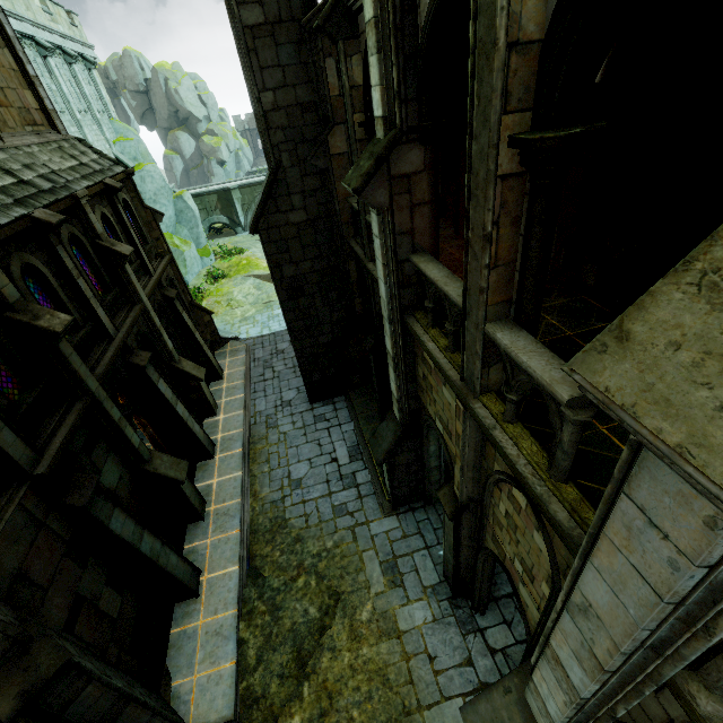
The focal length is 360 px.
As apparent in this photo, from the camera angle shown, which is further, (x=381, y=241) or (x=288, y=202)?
(x=288, y=202)

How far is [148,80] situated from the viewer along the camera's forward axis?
57750 mm

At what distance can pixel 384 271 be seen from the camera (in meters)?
7.01

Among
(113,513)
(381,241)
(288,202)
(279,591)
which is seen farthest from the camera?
(288,202)

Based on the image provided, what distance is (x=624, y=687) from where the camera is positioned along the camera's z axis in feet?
9.78

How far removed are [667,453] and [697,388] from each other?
0.90 ft

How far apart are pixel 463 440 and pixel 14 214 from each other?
10379 mm

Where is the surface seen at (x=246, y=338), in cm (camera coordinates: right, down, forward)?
(-675, -136, 2127)

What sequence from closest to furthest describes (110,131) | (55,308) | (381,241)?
(381,241), (55,308), (110,131)

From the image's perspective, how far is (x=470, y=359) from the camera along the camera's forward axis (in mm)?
5121

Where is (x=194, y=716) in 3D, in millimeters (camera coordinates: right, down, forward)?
(-3603, 7682, 7816)

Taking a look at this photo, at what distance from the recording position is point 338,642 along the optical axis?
877cm

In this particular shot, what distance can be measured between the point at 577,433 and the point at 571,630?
178cm

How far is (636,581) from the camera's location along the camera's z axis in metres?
2.30

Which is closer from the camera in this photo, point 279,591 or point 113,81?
point 279,591

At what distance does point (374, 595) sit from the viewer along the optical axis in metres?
9.48

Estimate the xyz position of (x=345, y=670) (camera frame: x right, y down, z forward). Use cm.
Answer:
(-38, 712, 833)

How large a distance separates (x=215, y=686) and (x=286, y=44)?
15463 millimetres

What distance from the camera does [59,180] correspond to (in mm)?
10328

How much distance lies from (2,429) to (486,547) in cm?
880

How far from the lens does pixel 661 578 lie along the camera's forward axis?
82.7 inches

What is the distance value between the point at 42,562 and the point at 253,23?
1233 cm

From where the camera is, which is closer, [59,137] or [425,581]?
[425,581]
